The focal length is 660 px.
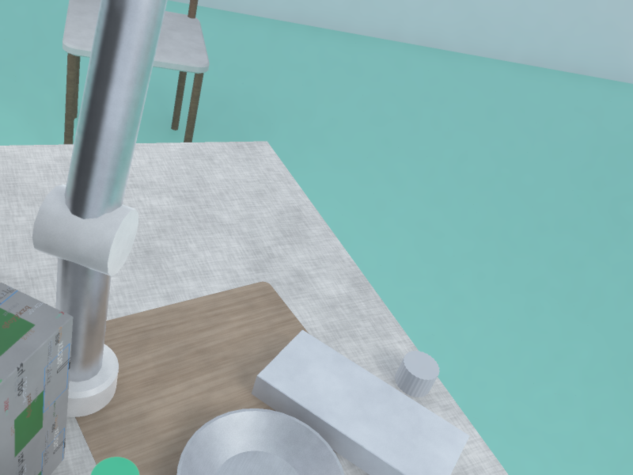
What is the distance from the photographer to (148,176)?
3.101ft

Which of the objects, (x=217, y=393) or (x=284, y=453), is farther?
(x=217, y=393)

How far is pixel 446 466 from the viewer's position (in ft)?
2.103

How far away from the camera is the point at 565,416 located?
6.348 ft

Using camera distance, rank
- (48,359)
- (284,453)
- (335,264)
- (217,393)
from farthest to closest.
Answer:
(335,264) → (217,393) → (284,453) → (48,359)

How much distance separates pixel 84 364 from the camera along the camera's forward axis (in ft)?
1.939

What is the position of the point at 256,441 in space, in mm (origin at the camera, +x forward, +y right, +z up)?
(634, -57, -195)

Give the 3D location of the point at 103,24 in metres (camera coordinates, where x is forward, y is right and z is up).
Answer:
(0.455, -0.146, 0.146)

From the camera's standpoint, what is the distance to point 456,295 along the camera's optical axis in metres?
2.259

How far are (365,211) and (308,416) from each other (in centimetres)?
189.8

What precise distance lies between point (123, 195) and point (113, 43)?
0.118 meters

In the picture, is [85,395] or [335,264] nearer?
[85,395]

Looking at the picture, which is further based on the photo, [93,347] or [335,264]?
[335,264]

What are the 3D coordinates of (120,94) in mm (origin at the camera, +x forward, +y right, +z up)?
(468, -138, 101)

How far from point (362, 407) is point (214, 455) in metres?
0.157

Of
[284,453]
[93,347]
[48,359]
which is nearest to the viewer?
[48,359]

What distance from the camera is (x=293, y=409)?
26.09 inches

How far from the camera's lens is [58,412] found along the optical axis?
523 mm

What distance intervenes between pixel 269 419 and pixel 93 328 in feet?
0.626

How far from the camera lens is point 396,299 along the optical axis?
2.157 meters

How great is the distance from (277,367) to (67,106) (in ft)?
5.454

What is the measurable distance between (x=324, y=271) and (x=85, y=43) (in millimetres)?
1451

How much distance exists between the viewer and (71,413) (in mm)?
605
